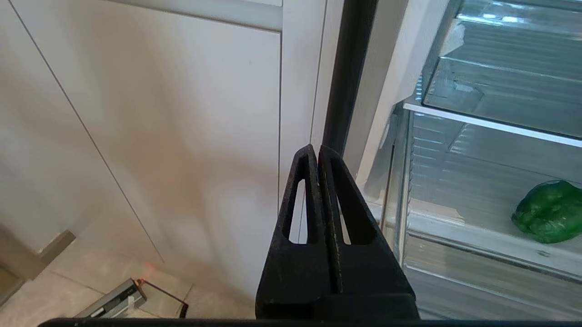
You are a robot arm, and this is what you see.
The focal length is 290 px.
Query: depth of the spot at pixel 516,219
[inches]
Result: About 16.5in.
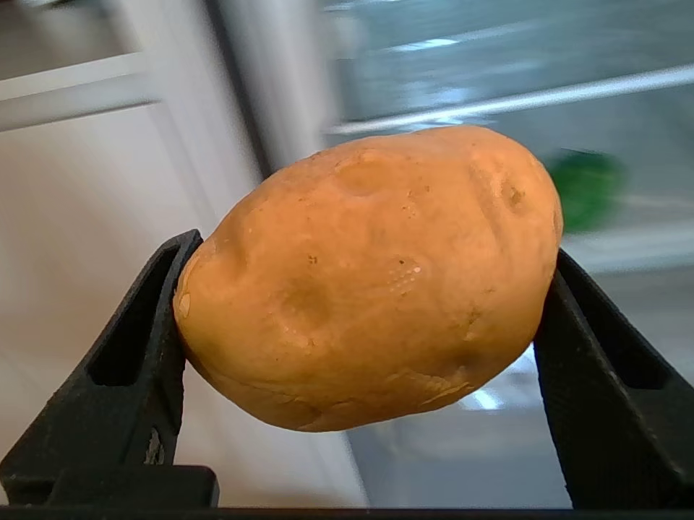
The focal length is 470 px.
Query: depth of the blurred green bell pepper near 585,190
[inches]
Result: About 21.8in.
